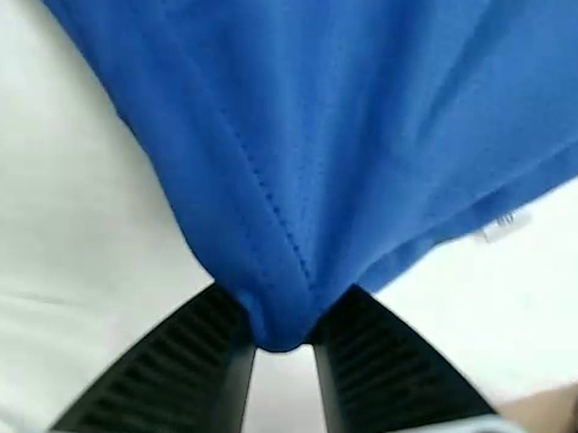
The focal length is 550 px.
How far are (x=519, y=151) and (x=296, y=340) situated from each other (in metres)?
0.07

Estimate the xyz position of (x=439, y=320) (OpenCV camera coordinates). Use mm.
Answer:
(46, 32, 170)

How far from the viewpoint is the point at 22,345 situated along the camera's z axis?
6.91 inches

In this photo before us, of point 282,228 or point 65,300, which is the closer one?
point 282,228

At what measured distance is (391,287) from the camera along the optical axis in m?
0.16

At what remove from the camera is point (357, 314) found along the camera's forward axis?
0.369 feet

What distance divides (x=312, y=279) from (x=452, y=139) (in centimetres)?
4.7

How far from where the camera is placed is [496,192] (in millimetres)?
140

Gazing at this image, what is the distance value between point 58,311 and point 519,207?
136mm

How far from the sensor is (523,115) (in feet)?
0.42

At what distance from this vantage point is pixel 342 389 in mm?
93

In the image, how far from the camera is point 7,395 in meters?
0.18

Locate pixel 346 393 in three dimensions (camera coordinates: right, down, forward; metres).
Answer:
(0.009, 0.029, 0.092)

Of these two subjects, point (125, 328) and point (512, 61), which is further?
point (125, 328)

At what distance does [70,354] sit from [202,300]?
8.4 cm

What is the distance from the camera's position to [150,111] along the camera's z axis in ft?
0.40

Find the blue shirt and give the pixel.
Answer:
[391,84]
